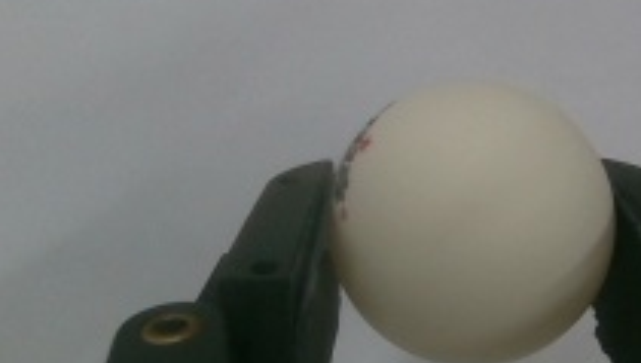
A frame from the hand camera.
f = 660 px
whether the white ping-pong ball seen at 468,221 is farther from the viewer than the surface at 480,25
(A) Yes (B) No
-> (B)
whether the surface at 141,117 is farther from the viewer than the surface at 62,355
(A) No (B) Yes
-> (B)
whether the surface at 489,16 is farther from the viewer than the surface at 489,150
(A) No (B) Yes
-> (B)
